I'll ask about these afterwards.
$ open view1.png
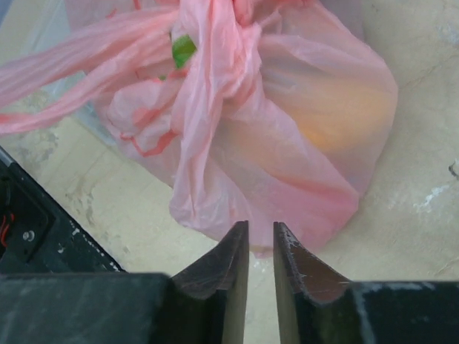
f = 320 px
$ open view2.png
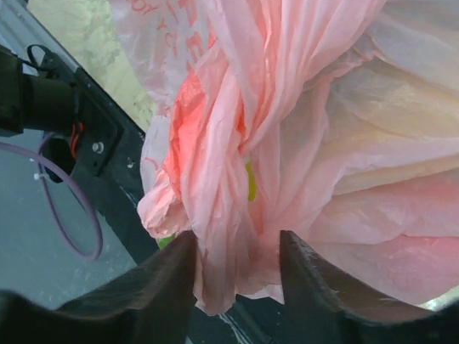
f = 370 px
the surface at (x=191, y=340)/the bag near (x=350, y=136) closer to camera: bag near (x=350, y=136)
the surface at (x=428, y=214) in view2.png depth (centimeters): 18.4
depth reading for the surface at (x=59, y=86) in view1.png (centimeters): 46.7
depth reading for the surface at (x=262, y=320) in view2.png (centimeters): 30.4
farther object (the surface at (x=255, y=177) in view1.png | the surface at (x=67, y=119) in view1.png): surface at (x=67, y=119) in view1.png
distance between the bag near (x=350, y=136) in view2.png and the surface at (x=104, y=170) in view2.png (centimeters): 32.5
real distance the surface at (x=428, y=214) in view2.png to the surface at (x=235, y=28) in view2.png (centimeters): 13.8
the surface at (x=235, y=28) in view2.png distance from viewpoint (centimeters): 11.7
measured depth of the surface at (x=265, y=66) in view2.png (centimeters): 12.2
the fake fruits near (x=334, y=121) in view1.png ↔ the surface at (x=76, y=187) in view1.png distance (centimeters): 35.3
